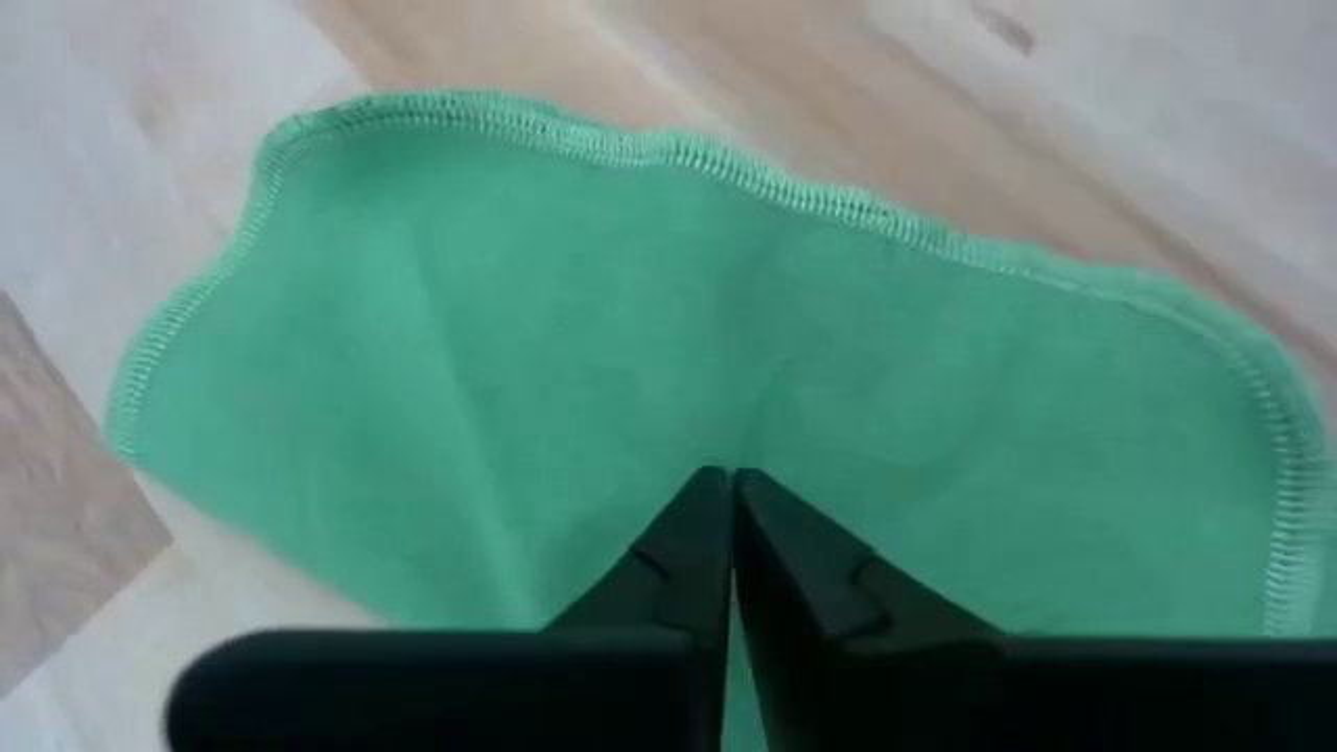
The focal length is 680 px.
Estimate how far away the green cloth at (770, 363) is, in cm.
12.4
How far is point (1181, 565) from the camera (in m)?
0.108
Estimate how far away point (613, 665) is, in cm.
3.5
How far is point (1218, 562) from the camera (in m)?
0.107
